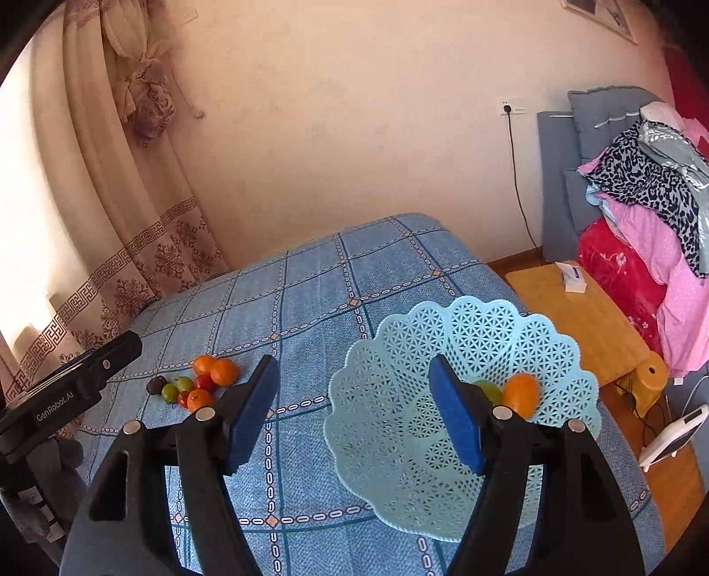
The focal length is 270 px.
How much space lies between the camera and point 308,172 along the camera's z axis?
3.504 feet

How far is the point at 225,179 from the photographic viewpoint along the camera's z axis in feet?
3.406

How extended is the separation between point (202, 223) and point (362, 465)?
1213mm

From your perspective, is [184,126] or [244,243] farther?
[244,243]

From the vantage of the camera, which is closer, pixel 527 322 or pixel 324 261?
pixel 527 322

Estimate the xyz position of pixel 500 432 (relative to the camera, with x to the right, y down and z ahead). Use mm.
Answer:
(44, 42, 64)

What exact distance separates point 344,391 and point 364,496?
90 millimetres

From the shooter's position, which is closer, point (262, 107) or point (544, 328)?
point (544, 328)

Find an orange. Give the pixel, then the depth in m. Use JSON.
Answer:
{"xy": [520, 394], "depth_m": 0.178}

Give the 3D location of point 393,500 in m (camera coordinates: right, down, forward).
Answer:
(0.028, 0.139, 0.139)

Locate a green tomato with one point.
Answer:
(489, 390)

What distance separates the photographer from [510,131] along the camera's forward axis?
988mm

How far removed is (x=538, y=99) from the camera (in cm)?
87.1

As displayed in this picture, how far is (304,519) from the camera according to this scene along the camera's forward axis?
0.172m

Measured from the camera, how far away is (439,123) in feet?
3.211

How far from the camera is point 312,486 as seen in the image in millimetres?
200

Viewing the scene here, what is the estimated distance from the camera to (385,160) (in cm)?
106.6

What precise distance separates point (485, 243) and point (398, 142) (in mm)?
707

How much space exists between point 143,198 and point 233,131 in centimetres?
48.7
